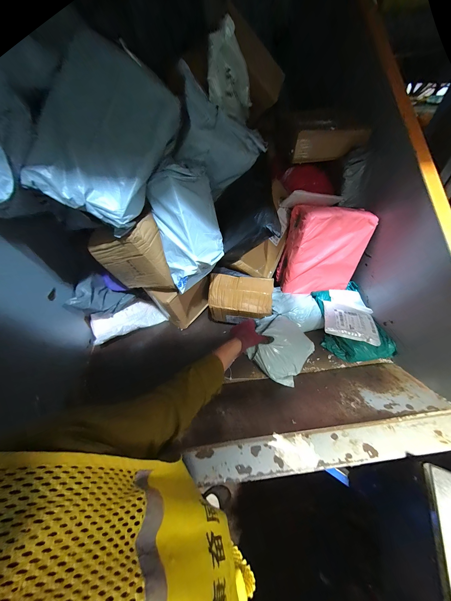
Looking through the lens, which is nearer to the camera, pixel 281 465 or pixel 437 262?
pixel 281 465

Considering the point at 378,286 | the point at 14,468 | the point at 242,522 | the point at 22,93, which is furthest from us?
the point at 242,522

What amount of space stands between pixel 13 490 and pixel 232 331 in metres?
0.490

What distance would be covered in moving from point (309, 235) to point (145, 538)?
2.277 ft

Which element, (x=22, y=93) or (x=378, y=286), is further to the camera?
(x=378, y=286)

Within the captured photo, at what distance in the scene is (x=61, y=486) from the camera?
164 millimetres

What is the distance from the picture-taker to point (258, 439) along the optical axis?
45.6 cm

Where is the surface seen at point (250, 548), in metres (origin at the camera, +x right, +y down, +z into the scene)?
(0.106, 1.062, 0.881)

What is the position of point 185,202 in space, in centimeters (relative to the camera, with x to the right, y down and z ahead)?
(-9.9, -24.2, 50.8)

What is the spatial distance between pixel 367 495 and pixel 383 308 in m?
0.769

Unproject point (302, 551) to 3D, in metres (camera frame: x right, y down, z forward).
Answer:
(0.304, 0.986, 0.810)

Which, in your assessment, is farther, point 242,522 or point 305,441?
point 242,522

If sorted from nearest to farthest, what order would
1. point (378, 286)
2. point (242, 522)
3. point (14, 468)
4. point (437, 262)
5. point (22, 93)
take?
point (14, 468) → point (22, 93) → point (437, 262) → point (378, 286) → point (242, 522)

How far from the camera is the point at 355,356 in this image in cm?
64.4

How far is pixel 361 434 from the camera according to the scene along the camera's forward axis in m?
0.456

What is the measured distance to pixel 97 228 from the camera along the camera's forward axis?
0.628 meters

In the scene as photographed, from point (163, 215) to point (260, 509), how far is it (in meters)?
1.343

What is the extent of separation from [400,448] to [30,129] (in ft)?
3.333

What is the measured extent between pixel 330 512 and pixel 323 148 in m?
1.358

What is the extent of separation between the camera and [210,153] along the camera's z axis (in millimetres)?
525

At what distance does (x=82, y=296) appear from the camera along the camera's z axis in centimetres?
64.5

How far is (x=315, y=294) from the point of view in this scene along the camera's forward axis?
29.81 inches

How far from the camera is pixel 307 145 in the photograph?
23.24 inches
